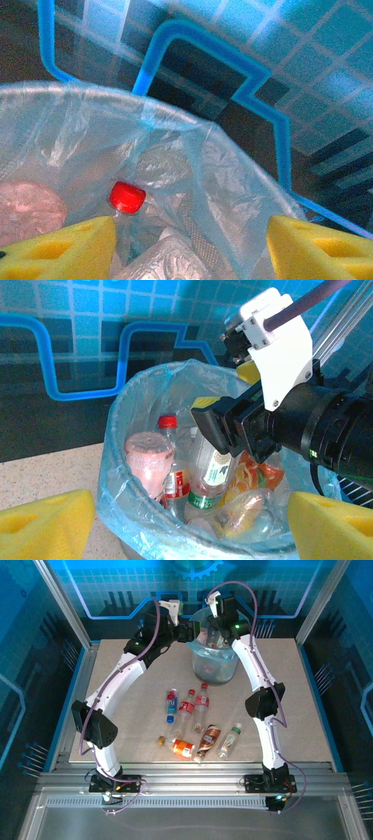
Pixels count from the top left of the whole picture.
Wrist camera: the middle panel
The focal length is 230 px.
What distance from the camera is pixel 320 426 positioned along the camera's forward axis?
0.495ft

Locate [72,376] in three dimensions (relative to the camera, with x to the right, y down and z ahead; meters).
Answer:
(-0.189, -0.072, 0.375)

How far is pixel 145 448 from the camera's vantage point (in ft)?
0.89

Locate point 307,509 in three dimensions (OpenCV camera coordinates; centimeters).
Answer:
(4.2, 3.1, 7.8)

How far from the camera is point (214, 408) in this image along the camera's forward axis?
0.20m

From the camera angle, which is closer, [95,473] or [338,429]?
[338,429]

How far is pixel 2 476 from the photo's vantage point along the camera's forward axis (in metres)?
0.42

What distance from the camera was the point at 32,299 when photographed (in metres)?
0.28

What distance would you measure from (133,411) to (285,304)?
19.0 centimetres

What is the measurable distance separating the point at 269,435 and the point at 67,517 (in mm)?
164

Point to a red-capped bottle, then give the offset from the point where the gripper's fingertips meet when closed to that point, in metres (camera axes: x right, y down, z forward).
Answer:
[167,422], offset (-0.032, -0.031, 0.267)

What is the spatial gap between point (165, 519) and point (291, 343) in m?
0.16

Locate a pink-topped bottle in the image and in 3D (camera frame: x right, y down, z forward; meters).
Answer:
(149, 455), at (-0.044, 0.042, 0.267)

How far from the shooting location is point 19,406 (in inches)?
14.59

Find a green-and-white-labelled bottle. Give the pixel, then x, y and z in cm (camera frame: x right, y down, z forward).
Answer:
(212, 475), at (3.7, 7.7, 31.4)

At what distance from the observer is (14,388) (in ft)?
1.13

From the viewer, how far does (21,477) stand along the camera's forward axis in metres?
0.43

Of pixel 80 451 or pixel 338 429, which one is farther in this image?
pixel 80 451

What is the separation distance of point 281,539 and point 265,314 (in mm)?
180

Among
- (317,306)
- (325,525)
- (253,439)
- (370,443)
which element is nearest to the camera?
(325,525)
